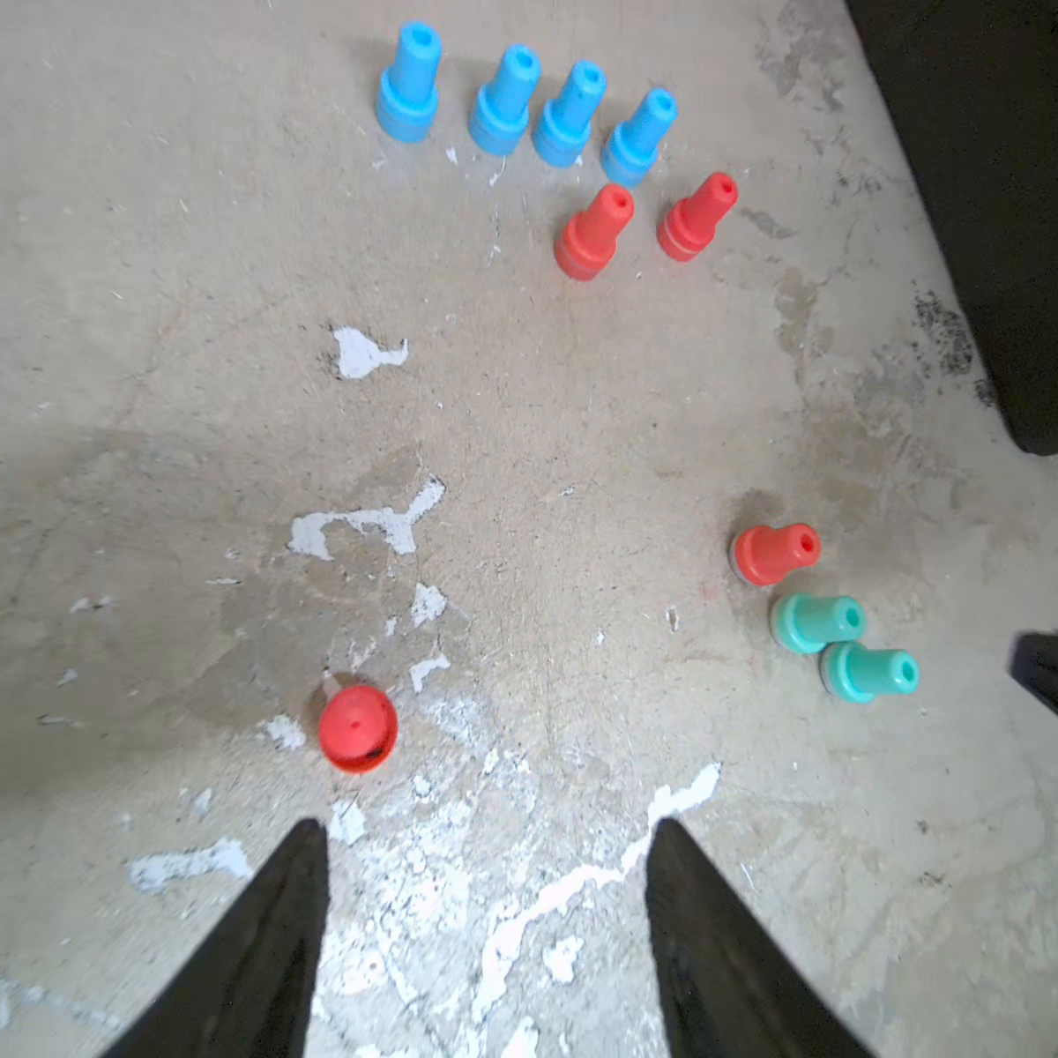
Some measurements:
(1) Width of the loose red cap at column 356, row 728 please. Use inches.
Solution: 1.0 in
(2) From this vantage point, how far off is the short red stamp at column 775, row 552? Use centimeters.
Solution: 25.9 cm
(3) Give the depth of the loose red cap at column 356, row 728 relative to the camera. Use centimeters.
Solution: 20.3 cm
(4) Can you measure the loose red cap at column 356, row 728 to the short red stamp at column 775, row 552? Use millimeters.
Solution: 187 mm
